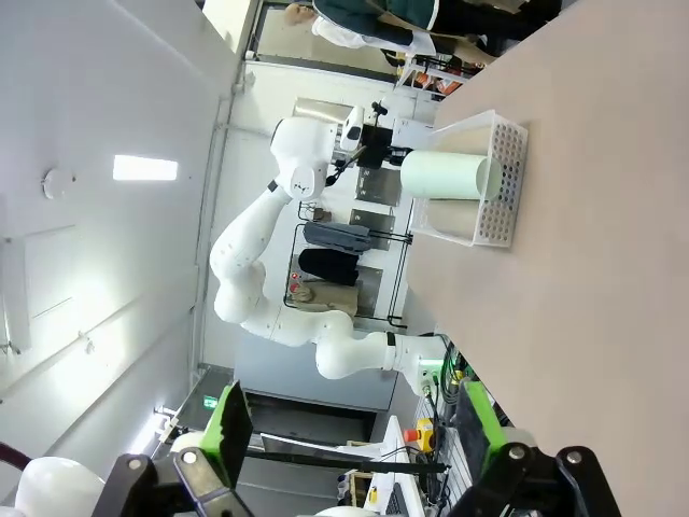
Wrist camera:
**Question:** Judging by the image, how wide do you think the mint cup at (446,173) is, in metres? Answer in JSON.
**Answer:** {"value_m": 0.073}

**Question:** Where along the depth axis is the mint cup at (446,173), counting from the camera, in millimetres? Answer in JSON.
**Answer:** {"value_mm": 568}

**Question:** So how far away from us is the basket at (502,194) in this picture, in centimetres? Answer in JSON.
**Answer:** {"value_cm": 55.1}

